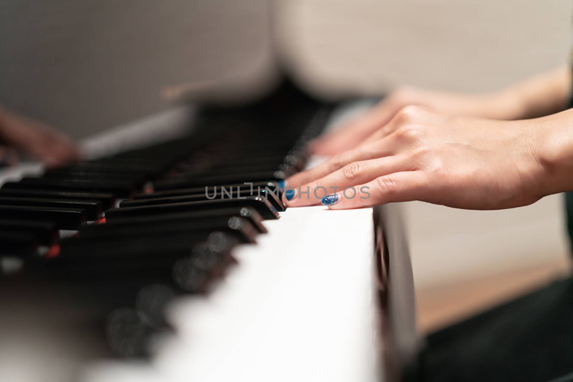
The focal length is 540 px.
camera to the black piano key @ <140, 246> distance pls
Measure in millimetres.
272 mm
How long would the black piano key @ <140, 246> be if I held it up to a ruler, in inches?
3.5 in
